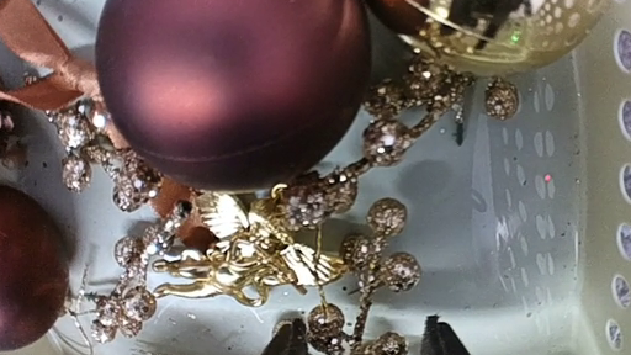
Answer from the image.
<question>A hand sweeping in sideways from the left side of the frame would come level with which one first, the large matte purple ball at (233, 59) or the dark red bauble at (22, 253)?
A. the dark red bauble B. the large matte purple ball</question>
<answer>A</answer>
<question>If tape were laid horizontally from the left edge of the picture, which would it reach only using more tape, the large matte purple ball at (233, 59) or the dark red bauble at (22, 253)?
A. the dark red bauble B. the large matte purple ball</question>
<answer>B</answer>
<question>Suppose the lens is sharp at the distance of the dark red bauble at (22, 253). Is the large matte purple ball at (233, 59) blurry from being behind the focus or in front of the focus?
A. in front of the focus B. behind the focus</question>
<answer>A</answer>
